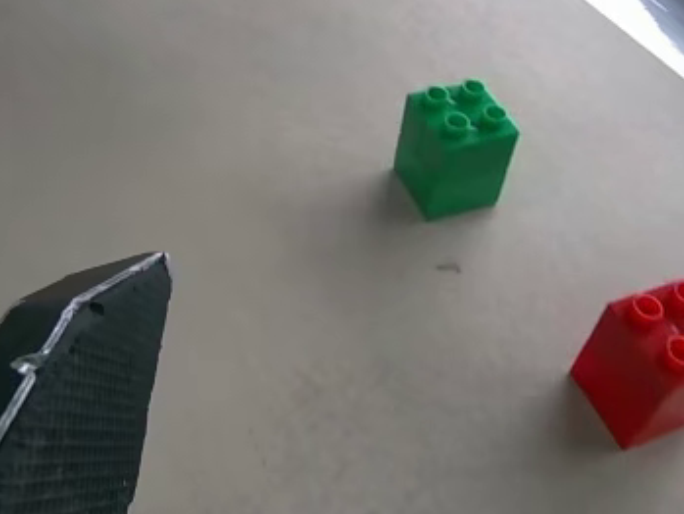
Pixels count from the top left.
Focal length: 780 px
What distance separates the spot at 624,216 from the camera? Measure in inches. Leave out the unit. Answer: 11.5
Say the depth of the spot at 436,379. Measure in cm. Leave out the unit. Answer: 23.8
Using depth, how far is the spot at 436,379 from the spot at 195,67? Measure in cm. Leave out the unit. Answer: 17.0
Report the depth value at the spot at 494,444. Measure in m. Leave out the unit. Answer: 0.226
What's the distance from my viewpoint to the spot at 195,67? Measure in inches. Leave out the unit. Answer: 12.7
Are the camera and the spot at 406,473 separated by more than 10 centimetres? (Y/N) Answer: Y
